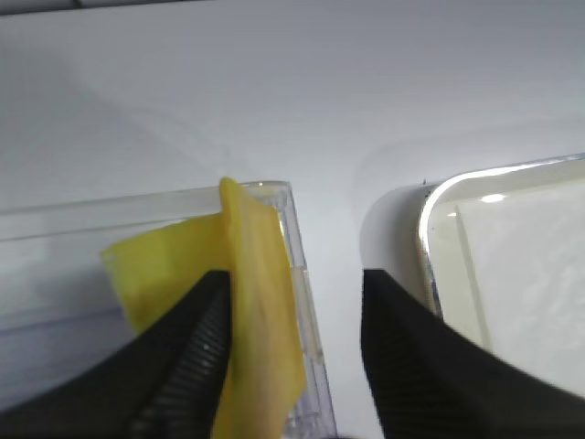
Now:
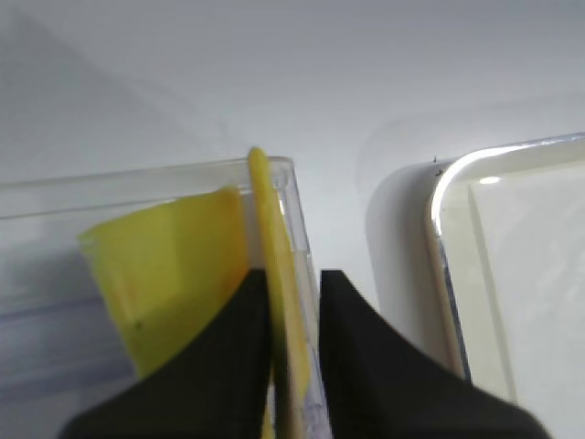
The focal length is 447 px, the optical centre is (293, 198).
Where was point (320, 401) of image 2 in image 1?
[318, 410]
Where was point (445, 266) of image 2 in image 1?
[432, 281]
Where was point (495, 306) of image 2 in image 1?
[483, 319]
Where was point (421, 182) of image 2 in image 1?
[412, 202]
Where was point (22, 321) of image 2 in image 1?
[47, 331]
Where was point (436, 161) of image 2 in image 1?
[425, 183]
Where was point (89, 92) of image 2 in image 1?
[108, 125]
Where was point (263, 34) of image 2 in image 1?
[265, 70]
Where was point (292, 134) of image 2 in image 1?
[292, 160]
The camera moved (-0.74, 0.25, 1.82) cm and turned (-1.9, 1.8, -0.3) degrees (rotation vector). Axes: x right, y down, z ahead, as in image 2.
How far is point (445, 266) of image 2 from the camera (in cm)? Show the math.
In image 1: (432, 281)
Lens distortion: small
Without the rotation = (432, 281) rotated by (1.9, -1.8, 0.3) degrees = (416, 266)
Shift in x = 416 - 445 = -29 px
Pixels from centre = 416 - 293 = 123 px
Depth = (focal length * move right - pixels from centre * move ahead) / shift = (447 * (-0.74) - 123 * 1.82) / (-29) = (-330.78 - 223.86) / (-29) = -554.64 / (-29) = 19.1 cm
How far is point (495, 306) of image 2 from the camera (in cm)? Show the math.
In image 1: (483, 319)
Lens distortion: small
Without the rotation = (483, 319) rotated by (1.9, -1.8, 0.3) degrees = (465, 303)
Shift in x = 465 - 495 = -30 px
Pixels from centre = 465 - 293 = 172 px
Depth = (focal length * move right - pixels from centre * move ahead) / shift = (447 * (-0.74) - 172 * 1.82) / (-30) = (-330.78 - 313.04) / (-30) = -643.82 / (-30) = 21.5 cm
